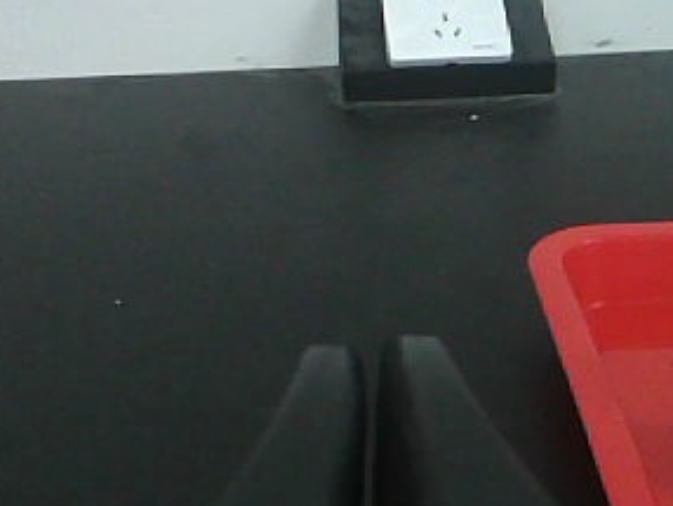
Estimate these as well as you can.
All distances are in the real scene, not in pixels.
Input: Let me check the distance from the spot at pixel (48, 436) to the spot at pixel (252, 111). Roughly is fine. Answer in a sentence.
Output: As the crow flies, the spot at pixel (48, 436) to the spot at pixel (252, 111) is 0.37 m.
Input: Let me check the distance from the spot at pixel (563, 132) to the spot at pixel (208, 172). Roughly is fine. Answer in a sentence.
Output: As the crow flies, the spot at pixel (563, 132) to the spot at pixel (208, 172) is 0.22 m.
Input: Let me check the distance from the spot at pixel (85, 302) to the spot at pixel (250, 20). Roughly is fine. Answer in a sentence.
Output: As the crow flies, the spot at pixel (85, 302) to the spot at pixel (250, 20) is 0.36 m.
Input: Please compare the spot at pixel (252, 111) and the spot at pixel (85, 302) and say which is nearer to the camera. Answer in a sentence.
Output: Of the spot at pixel (252, 111) and the spot at pixel (85, 302), the lower depth value goes to the spot at pixel (85, 302).
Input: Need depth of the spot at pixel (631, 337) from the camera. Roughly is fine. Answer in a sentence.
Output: In camera coordinates, the spot at pixel (631, 337) has a depth of 0.49 m.
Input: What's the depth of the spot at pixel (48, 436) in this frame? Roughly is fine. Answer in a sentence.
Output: The distance between the lens and the spot at pixel (48, 436) is 0.46 m.
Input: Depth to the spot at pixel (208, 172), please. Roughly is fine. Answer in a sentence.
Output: The spot at pixel (208, 172) appears at a camera distance of 0.69 m.
